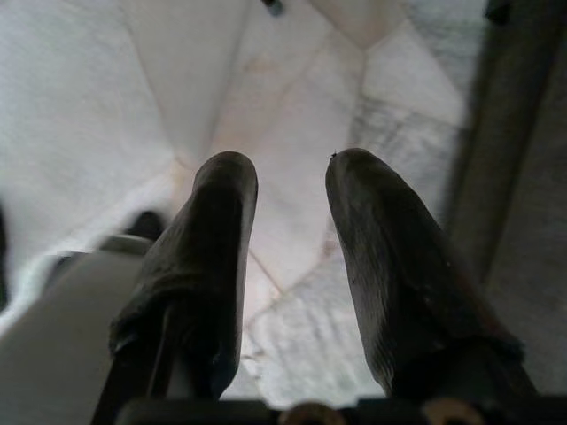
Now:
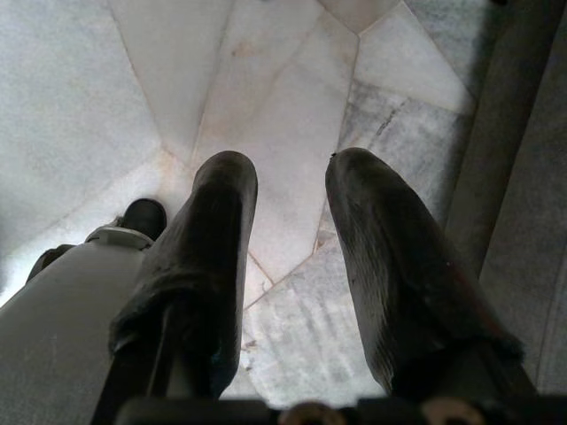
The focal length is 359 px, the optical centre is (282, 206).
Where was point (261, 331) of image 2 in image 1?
[270, 341]
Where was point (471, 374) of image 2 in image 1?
on the gripper
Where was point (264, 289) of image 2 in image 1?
[273, 299]
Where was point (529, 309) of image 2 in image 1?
[535, 319]
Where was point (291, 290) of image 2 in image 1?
[298, 300]
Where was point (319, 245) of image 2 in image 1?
[326, 256]
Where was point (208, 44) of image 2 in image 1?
[221, 59]
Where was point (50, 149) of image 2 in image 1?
[66, 160]
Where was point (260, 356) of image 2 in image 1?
[269, 365]
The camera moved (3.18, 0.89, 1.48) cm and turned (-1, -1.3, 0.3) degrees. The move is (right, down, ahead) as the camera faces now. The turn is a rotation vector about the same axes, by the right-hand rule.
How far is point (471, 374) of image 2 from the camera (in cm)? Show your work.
Match in image 1: it moves with the camera, so can't triangulate
Estimated depth ~ 6.7 cm
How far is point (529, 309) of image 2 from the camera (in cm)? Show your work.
Match in image 1: (535, 319)
Lens distortion: small
Without the rotation = (535, 319) rotated by (1, 1.3, -0.3) degrees = (547, 313)
Disparity in x = 547 - 529 = 18 px
Pixels from centre = 547 - 282 = 265 px
Depth = (focal length * move right - pixels from centre * move ahead) / disparity = (359 * 3.18 - 265 * 1.48) / 18 = (1141.62 - 392.2) / 18 = 749.42 / 18 = 41.6 cm
